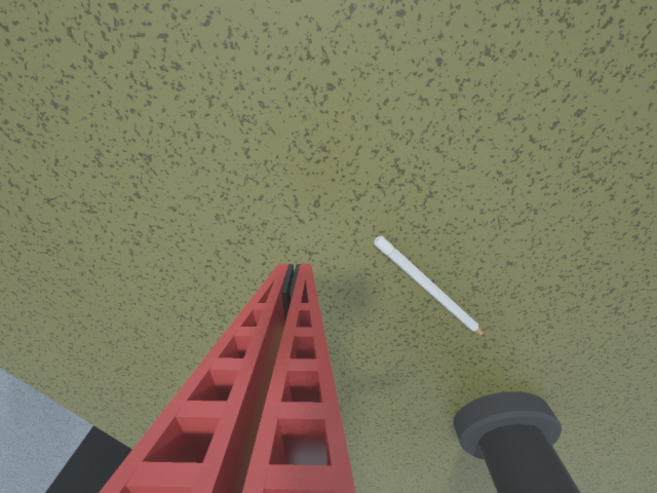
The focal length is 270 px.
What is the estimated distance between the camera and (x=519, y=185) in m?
0.15

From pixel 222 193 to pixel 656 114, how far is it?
22.6cm

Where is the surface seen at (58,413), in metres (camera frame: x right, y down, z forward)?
(-1.482, 0.914, 1.477)

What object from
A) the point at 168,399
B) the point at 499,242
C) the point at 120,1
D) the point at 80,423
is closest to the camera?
the point at 120,1

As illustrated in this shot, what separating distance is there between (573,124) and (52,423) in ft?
8.01

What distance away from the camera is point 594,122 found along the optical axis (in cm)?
13.4

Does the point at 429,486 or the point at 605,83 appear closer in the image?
the point at 605,83

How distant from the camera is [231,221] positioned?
167 millimetres

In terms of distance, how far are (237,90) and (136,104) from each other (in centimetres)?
5.3

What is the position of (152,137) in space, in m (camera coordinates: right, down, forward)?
(-0.093, -0.058, 0.143)

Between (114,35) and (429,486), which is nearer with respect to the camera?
(114,35)

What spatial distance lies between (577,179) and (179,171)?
22.1 cm

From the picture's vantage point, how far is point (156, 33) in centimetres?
12.0

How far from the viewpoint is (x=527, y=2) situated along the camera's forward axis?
4.41 inches

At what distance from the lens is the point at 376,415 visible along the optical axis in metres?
0.27

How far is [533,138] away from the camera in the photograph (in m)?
0.14

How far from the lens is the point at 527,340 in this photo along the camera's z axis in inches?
8.38
